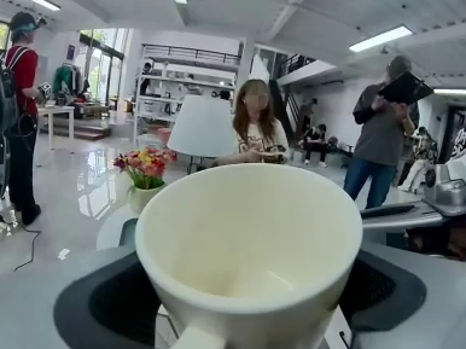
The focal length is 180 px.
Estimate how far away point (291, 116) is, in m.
5.759
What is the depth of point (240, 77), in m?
3.641
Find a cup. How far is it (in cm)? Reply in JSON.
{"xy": [249, 250], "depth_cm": 10.3}
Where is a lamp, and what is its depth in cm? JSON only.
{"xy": [203, 132], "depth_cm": 49.2}
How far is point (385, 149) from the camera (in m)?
1.171
